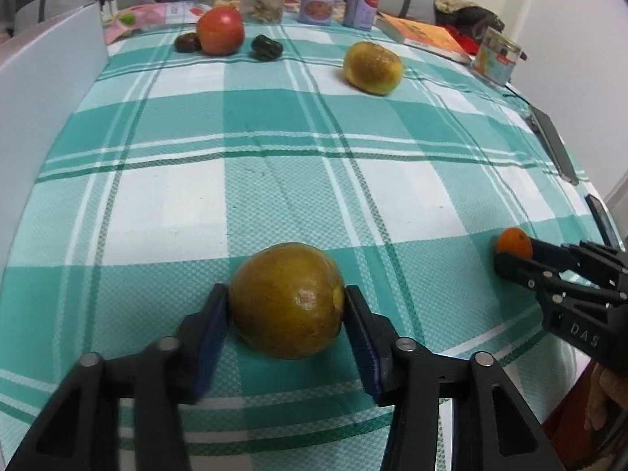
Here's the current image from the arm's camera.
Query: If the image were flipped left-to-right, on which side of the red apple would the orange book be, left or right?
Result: Left
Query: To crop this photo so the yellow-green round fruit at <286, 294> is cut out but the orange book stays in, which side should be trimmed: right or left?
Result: Left
